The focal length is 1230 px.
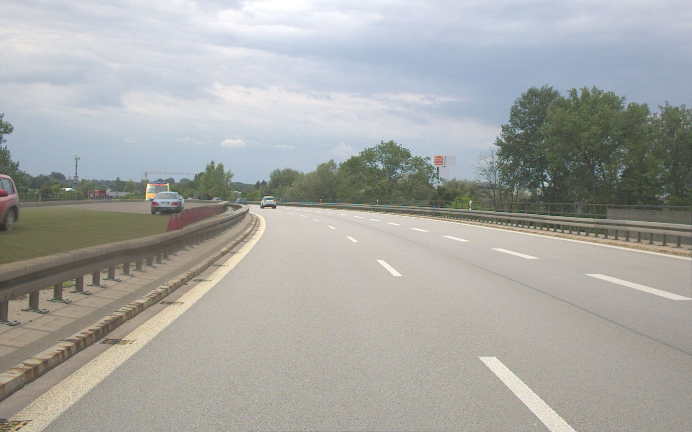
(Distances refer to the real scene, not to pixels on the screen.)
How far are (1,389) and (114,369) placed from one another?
1871 millimetres

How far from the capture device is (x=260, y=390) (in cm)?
948

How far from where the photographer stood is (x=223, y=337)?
42.8ft

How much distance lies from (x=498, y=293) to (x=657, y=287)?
2.89 meters

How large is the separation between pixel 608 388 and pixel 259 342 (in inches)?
166

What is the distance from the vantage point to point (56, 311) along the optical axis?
13657 millimetres

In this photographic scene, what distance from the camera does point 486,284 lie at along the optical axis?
804 inches

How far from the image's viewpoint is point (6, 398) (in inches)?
348

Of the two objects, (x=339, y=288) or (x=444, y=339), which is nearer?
(x=444, y=339)

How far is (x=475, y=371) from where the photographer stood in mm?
10466

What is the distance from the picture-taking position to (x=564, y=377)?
10203mm

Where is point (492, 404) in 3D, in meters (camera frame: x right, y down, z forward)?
(1.06, 1.37, 8.81)

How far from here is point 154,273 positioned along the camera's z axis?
2097 cm

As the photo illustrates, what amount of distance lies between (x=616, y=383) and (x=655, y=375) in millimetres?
683

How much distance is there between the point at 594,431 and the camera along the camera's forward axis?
25.6 feet

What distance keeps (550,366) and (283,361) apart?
93.2 inches

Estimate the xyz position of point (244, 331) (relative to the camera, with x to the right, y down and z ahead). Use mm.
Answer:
(-1079, 1307, 13508)

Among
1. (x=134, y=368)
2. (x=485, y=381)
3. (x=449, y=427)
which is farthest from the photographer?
(x=134, y=368)

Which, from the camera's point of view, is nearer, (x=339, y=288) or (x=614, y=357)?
(x=614, y=357)

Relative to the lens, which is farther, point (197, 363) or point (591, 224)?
point (591, 224)

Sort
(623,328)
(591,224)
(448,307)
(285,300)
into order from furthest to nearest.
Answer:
(591,224)
(285,300)
(448,307)
(623,328)

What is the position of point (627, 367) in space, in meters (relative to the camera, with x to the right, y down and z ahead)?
(2.48, 1.36, 10.80)

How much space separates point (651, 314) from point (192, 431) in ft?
29.6
